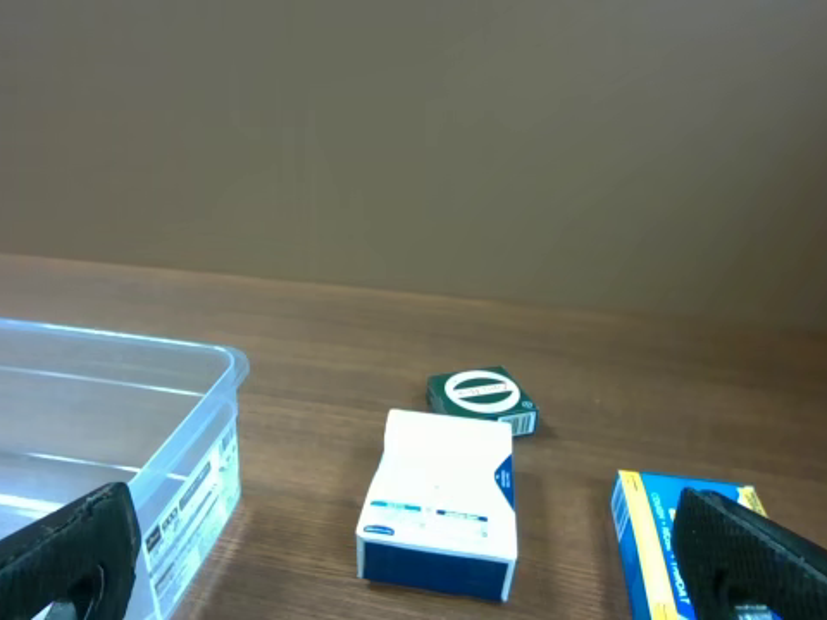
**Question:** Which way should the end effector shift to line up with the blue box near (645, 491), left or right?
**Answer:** right

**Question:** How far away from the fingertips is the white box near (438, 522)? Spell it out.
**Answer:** twenty-one centimetres

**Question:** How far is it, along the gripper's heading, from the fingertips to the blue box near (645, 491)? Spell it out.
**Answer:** eighteen centimetres

